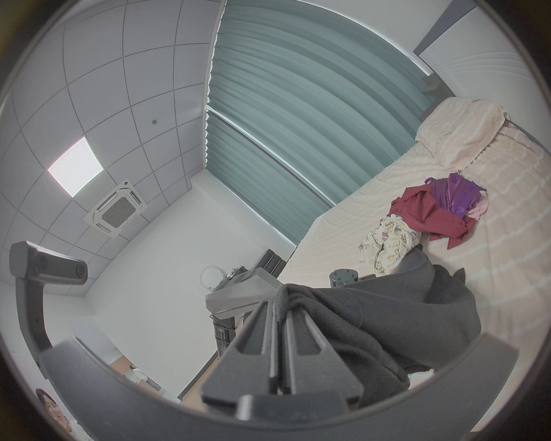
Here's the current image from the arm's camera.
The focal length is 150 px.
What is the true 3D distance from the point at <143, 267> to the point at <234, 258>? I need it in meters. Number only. 2.00
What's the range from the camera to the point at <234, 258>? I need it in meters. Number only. 3.09
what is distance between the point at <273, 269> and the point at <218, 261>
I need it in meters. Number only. 1.17
